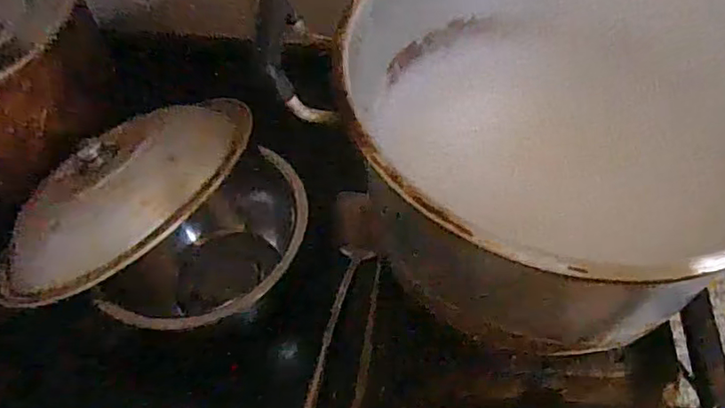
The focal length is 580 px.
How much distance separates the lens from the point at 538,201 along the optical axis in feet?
2.348

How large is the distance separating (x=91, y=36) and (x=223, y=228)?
0.362 m

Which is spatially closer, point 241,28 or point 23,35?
point 23,35

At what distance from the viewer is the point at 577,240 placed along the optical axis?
2.366 feet

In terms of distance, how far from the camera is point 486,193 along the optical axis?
27.97 inches

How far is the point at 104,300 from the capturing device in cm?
68.8

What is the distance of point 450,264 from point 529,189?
0.143 metres

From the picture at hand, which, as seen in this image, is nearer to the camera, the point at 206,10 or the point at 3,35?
the point at 3,35

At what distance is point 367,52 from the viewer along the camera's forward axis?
0.666 metres

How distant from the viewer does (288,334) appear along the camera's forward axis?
89.0 cm

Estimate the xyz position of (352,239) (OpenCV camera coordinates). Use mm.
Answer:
(-11, 50, 819)

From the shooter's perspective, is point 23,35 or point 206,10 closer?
point 23,35

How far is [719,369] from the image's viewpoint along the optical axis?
1.722 ft

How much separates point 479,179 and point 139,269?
0.429 meters

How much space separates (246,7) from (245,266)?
17.40 inches

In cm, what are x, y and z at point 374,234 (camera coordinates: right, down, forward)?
(1.9, 4.0, 77.0)

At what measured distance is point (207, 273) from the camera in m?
0.819

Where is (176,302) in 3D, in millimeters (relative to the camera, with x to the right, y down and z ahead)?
(-239, 129, 786)

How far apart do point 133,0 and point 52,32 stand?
0.413 feet

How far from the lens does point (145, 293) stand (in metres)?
0.747

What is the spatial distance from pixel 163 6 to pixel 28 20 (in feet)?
0.624
